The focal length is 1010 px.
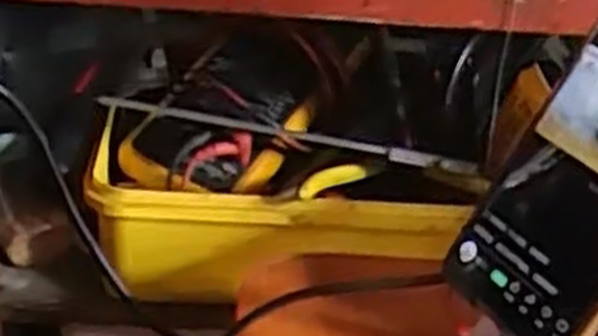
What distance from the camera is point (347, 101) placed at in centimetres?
64.3

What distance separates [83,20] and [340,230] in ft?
0.909

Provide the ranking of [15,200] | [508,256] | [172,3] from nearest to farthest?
[508,256]
[172,3]
[15,200]

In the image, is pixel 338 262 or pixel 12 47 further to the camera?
pixel 12 47

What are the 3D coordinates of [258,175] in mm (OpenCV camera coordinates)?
(-25, 5, 627)

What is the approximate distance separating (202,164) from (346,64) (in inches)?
5.42

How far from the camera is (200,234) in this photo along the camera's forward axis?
1.842 ft

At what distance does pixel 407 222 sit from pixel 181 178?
0.459 feet

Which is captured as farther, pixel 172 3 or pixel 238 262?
pixel 238 262

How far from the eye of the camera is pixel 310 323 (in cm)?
48.7

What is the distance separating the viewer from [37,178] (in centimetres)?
60.1

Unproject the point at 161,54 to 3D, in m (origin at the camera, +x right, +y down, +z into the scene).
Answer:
(-0.091, -0.075, 0.677)

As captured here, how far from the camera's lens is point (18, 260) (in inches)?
23.90

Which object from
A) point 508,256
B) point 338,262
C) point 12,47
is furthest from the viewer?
point 12,47

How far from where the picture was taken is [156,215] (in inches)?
21.83

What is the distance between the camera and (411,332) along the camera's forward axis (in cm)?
47.6

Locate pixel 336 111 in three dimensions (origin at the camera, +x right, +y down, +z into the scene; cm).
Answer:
(2.4, -3.6, 64.3)

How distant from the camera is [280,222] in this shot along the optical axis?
1.845ft

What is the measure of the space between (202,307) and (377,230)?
11.5 centimetres

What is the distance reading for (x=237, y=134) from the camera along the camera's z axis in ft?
1.944

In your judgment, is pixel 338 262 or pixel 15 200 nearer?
pixel 338 262

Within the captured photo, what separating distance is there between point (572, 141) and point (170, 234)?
24.6 centimetres

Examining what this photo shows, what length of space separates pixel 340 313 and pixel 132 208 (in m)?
0.137
